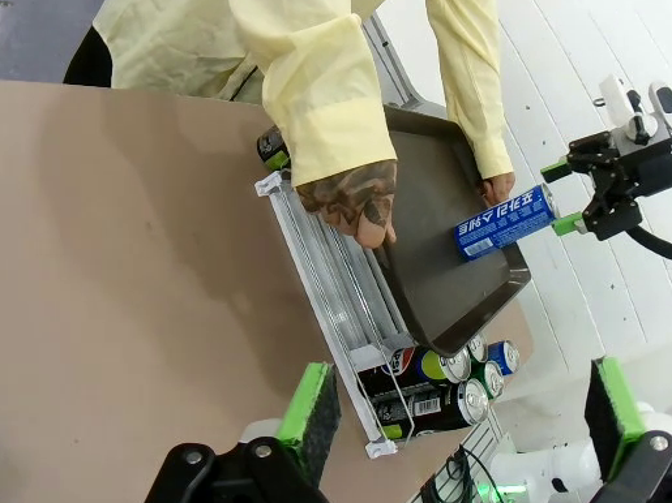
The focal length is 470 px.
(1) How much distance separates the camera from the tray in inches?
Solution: 20.8 inches.
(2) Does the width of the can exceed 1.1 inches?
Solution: Yes.
